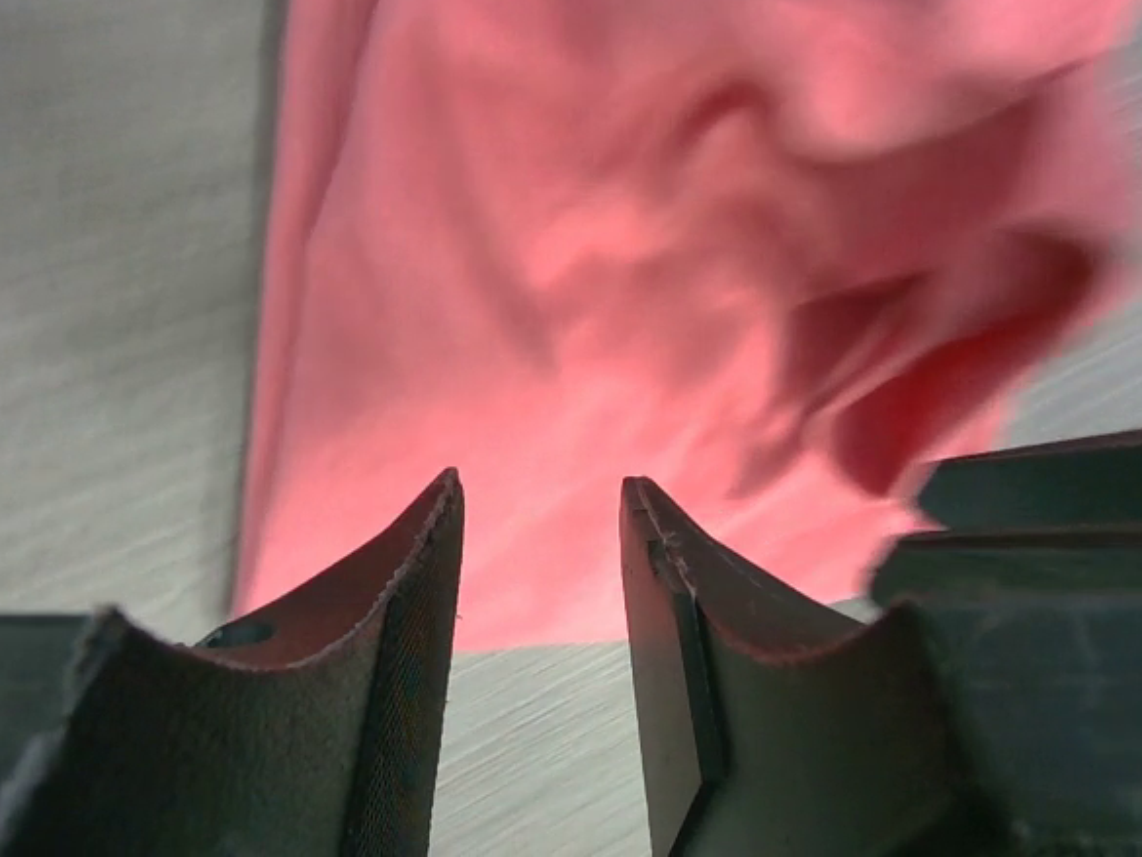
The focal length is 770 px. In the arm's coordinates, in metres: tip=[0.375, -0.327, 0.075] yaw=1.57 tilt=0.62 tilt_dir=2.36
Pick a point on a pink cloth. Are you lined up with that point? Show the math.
Pink cloth: pixel (721, 207)
Going straight down, the gripper lands at: (473, 404)
Offset right in the picture ≈ 0.072 m
Offset up in the picture ≈ 0.039 m
Picture right, in the arm's axes = (cos(yaw), sin(yaw)) = (cos(1.57), sin(1.57)) = (0.001, 1.000)
Picture up, in the arm's axes = (-sin(yaw), cos(yaw)) = (-1.000, 0.001)
Move = offset right × picture right + offset up × picture up = 0.072 × (0.001, 1.000) + 0.039 × (-1.000, 0.001) = (-0.039, 0.072) m
Target = tip + move = (0.375, -0.327) + (-0.039, 0.072) = (0.336, -0.255) m
Length of the move = √((-0.039)² + 0.072²) = 0.082 m
Lined up (within 0.02 m)? 0.082 ≥ 0.02, so no
